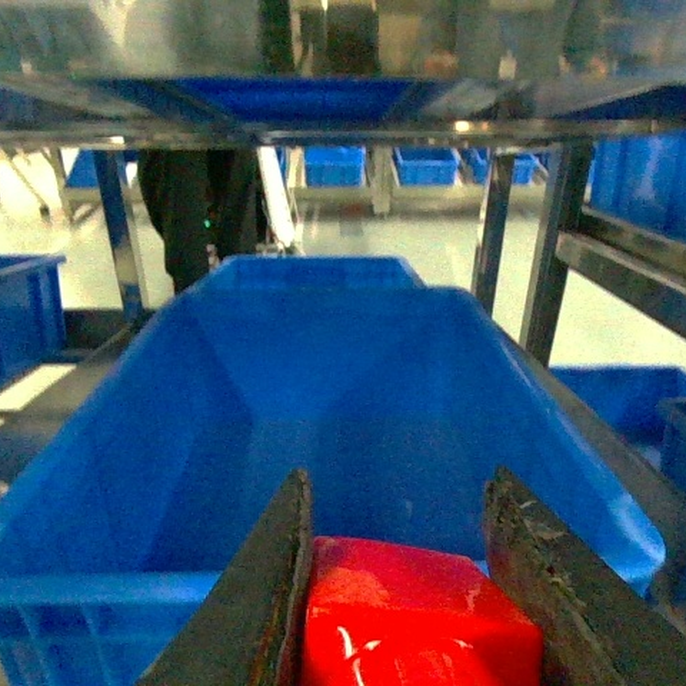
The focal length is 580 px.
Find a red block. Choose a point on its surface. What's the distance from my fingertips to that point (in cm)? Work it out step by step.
Where the fingertips would meet: at (395, 487), depth ≈ 10.1 cm
Red block: at (418, 619), depth ≈ 7.1 cm
Ahead = object depth − fingertip depth = 7.1 − 10.1 = -3.0 cm
Right of the fingertips ≈ 0.0 cm
Down from the fingertips ≈ 1.0 cm
Total distance = √(ahead² + right² + down²) = √((-3.0)² + 0.0² + 1.0²) = 3.2 cm
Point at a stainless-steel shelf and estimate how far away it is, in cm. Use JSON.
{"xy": [495, 229], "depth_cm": 101.7}
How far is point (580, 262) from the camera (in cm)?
90.4
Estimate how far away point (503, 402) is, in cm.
46.5
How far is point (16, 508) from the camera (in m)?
0.295
